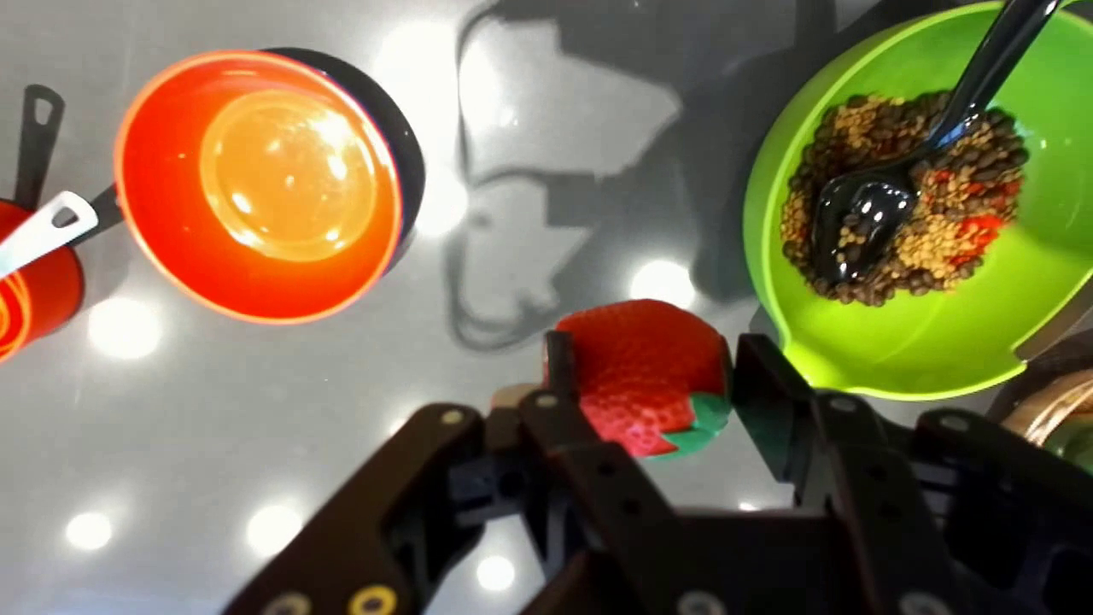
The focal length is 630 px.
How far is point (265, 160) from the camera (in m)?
0.352
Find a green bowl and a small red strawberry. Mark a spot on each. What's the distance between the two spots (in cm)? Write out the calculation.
Green bowl: at (920, 348), depth ≈ 36.3 cm
Small red strawberry: at (651, 353), depth ≈ 15.5 cm
Difference in the image plane ≈ 19.0 cm
Depth difference = 36.3 − 15.5 = 20.8 cm
Straight-line distance = √(difference in the image plane² + depth difference²) = √(19.0² + 20.8²) = 28.2 cm
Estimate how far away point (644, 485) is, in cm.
9.2
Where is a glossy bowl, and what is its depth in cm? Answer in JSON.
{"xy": [263, 289], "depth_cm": 35.9}
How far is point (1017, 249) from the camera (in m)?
0.355
